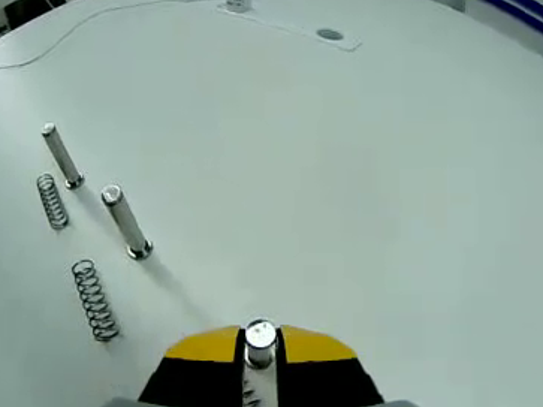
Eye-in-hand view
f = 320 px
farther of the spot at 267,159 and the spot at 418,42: the spot at 418,42
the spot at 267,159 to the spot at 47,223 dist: 182mm
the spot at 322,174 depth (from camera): 242mm
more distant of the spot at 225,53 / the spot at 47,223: the spot at 225,53
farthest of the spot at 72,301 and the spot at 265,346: the spot at 72,301
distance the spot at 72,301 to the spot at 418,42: 568mm
